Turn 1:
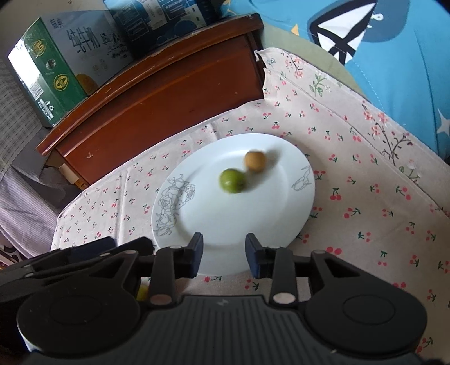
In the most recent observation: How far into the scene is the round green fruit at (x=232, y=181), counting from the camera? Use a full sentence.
The estimated depth of the round green fruit at (x=232, y=181) from the camera is 24.1 centimeters.
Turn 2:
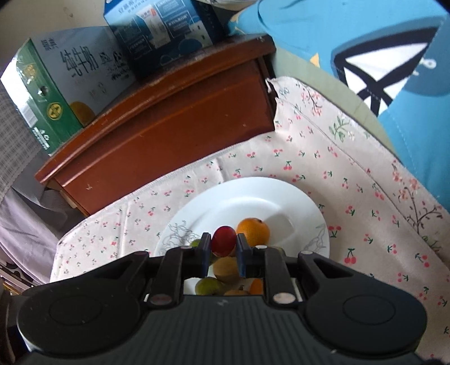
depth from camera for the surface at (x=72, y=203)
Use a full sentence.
The surface at (x=72, y=203) appears at a camera distance of 50.6 centimeters.
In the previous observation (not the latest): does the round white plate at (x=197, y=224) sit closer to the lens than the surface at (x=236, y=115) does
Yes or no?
yes
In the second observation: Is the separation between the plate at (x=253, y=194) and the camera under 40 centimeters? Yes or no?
yes
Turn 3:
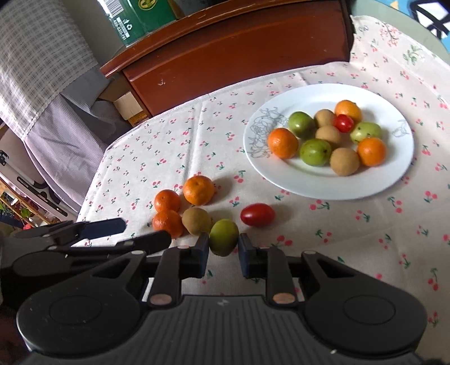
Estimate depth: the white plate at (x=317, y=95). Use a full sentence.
Relative to the camera, the white plate at (x=317, y=95) sits at a depth of 25.6 centimeters.
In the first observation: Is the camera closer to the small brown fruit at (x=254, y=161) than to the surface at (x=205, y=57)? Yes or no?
yes
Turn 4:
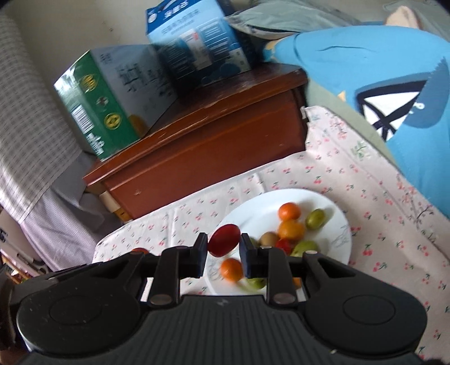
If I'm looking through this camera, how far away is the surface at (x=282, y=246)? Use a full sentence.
The depth of the surface at (x=282, y=246) is 23.8 centimeters.
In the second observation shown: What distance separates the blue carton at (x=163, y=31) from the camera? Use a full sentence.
From where the picture was taken, the blue carton at (x=163, y=31) is about 37.1 centimeters away.
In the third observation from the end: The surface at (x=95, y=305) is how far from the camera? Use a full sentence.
The distance from the camera to the surface at (x=95, y=305) is 4.7 centimeters.
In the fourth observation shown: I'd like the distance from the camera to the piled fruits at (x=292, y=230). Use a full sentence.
The distance from the camera to the piled fruits at (x=292, y=230) is 24.9 centimeters.
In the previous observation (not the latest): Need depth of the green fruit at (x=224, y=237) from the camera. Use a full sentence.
The camera is separated from the green fruit at (x=224, y=237) by 13.8 centimeters.
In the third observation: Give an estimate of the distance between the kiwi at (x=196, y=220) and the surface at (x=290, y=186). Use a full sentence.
Measured point to point, the kiwi at (x=196, y=220) and the surface at (x=290, y=186) are 9.1 centimeters apart.
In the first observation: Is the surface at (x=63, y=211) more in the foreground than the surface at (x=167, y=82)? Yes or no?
no
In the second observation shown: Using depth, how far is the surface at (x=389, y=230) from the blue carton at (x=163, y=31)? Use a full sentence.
The 3D distance between the surface at (x=389, y=230) and the blue carton at (x=163, y=31) comes to 55.2 centimeters.
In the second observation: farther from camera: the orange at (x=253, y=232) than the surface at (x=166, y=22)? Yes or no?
no
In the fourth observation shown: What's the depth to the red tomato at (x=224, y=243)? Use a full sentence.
From where the picture was taken, the red tomato at (x=224, y=243) is about 13.6 centimeters away.
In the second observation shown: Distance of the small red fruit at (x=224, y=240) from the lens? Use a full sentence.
The z-distance from the camera to the small red fruit at (x=224, y=240) is 14.0 centimeters.
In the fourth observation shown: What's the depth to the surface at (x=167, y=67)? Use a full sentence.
Seen from the camera, the surface at (x=167, y=67) lies at a depth of 52.1 centimeters.
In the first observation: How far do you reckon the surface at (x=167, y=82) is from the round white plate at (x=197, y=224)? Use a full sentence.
The straight-line distance between the surface at (x=167, y=82) and the round white plate at (x=197, y=224) is 24.2 centimeters.
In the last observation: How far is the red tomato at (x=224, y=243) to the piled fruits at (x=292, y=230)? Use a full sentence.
Measured in 3D, the distance from the red tomato at (x=224, y=243) to the piled fruits at (x=292, y=230) is 14.3 centimeters.
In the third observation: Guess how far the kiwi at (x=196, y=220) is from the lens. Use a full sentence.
Judging by eye, the kiwi at (x=196, y=220) is 19.1 centimeters from the camera.
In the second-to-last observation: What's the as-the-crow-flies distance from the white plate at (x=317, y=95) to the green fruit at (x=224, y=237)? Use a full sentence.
The distance of the white plate at (x=317, y=95) from the green fruit at (x=224, y=237) is about 24.5 centimeters.
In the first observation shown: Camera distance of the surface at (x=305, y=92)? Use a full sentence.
Looking through the camera, the surface at (x=305, y=92) is about 24.0 centimeters away.
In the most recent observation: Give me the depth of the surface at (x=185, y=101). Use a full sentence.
The scene depth at the surface at (x=185, y=101) is 45.5 centimeters.
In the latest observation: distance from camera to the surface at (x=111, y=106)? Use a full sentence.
The surface at (x=111, y=106) lies at roughly 30.7 centimeters from the camera.
